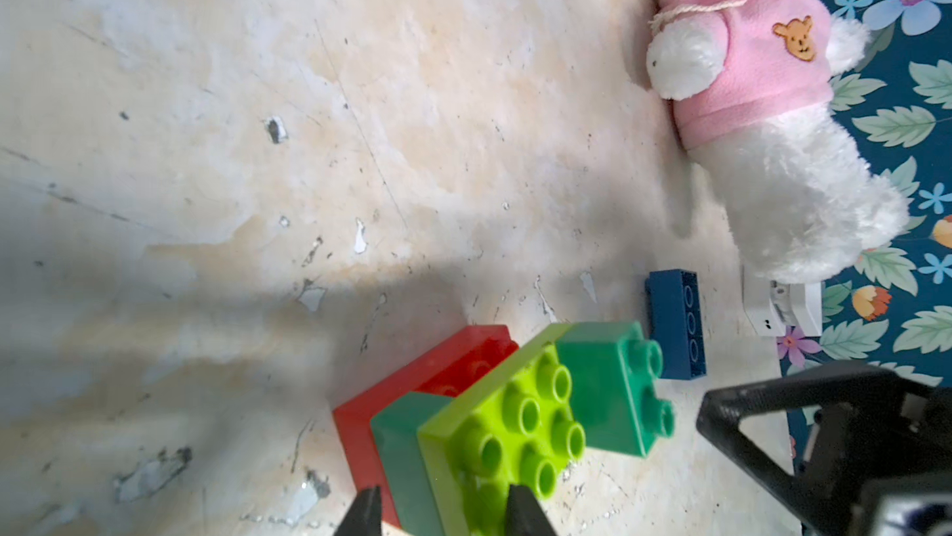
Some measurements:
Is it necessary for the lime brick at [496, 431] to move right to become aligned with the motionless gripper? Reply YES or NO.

NO

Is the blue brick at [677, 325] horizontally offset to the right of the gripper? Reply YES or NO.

YES

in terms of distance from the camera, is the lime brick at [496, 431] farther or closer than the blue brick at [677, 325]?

closer

